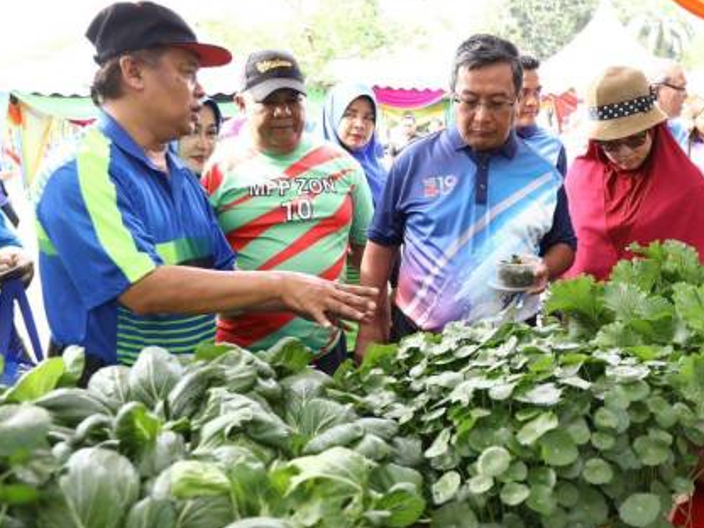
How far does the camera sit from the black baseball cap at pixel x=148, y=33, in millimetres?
~1808 mm
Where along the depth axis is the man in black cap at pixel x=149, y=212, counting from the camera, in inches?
~73.4 in
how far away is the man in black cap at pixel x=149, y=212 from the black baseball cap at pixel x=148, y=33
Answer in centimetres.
~36.6 cm
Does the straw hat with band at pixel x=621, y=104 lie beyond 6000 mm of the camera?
no
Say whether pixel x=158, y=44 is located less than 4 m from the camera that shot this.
yes
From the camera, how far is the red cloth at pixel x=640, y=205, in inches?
~96.2 in
